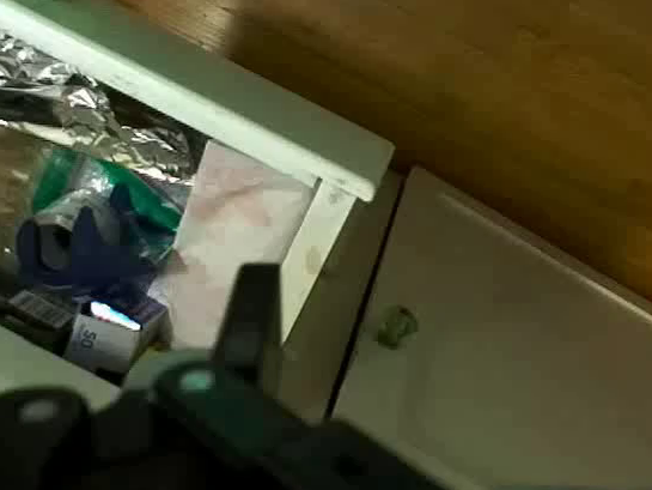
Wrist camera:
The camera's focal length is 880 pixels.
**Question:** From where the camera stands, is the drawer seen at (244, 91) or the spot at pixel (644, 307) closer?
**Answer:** The drawer seen at (244, 91)

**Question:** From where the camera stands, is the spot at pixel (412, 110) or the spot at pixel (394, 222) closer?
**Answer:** The spot at pixel (394, 222)

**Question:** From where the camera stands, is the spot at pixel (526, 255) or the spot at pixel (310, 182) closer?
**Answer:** The spot at pixel (310, 182)

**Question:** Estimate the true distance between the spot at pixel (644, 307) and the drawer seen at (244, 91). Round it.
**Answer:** Approximately 84 centimeters

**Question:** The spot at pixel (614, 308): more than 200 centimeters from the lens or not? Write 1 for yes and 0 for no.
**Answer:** 0

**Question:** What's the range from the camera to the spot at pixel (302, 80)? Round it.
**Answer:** Approximately 125 centimeters

